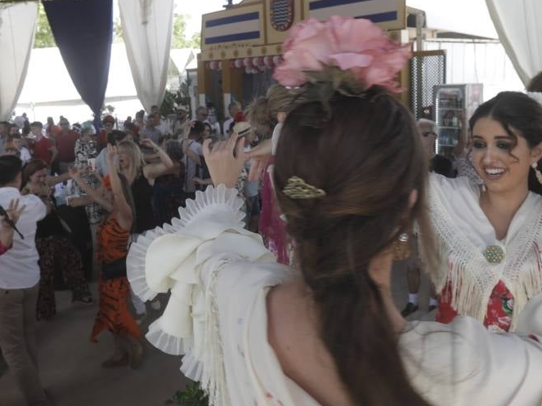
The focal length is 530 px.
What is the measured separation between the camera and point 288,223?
836 mm

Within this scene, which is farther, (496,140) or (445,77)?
(445,77)

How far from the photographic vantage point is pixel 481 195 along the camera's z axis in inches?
74.8

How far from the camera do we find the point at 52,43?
27610 millimetres

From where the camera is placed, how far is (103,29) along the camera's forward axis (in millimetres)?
10416

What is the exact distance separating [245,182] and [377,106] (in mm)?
3636

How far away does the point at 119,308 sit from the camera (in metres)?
3.37

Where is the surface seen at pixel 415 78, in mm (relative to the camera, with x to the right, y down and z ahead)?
(1724, -1520, 6458)

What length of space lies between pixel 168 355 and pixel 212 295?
275cm

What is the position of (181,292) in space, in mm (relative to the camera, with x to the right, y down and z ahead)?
(-197, 191, 1166)

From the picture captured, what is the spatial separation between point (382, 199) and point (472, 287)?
1.08 m

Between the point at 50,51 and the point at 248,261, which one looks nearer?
the point at 248,261

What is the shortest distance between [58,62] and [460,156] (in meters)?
15.3

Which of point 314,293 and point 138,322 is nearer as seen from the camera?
point 314,293

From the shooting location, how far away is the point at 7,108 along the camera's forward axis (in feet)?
34.8

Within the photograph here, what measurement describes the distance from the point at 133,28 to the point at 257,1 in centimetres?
360

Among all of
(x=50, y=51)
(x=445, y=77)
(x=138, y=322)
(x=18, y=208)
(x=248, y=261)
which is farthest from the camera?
(x=50, y=51)

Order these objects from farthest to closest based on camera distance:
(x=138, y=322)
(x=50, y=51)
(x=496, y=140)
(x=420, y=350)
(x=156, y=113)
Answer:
(x=50, y=51), (x=156, y=113), (x=138, y=322), (x=496, y=140), (x=420, y=350)

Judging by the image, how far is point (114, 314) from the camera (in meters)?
3.39

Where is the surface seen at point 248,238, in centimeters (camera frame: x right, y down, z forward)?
(-5, 7, 116)

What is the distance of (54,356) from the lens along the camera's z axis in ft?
11.8

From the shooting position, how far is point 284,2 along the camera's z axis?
6693mm

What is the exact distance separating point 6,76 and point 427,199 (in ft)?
37.6
